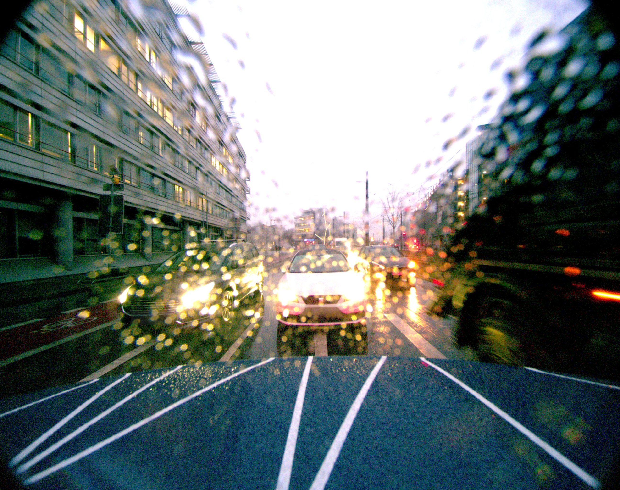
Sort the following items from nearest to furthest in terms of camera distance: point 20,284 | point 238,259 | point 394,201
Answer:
point 238,259 → point 20,284 → point 394,201

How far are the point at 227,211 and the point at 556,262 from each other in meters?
37.2

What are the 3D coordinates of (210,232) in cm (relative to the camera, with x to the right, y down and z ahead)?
(-1336, -197, 2880)

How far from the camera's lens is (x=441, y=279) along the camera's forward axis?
2940 mm

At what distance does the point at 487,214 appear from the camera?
87.0 inches

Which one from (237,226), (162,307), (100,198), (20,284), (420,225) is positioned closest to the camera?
(162,307)

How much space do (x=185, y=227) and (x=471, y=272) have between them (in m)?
25.3

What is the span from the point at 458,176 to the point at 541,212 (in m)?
1.21

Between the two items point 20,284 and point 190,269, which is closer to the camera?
point 190,269

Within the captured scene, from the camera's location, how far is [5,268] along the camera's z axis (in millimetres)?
9011

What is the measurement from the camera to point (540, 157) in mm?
1813

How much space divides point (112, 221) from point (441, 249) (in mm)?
14075

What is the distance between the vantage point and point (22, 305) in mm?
7070

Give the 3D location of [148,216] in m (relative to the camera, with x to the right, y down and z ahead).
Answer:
(-12.63, -2.37, 16.95)

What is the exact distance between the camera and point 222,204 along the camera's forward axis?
32.7m

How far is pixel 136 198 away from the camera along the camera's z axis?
14958 millimetres

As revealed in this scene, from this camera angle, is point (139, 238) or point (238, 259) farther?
point (139, 238)

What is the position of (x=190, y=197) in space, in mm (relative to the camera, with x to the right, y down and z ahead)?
(-12718, -5299, 23041)

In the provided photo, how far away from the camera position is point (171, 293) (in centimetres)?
374

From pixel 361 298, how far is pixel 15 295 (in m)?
12.3

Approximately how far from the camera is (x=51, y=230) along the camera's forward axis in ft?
36.1

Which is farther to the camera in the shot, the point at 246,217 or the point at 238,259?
the point at 246,217

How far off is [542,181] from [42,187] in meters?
16.1
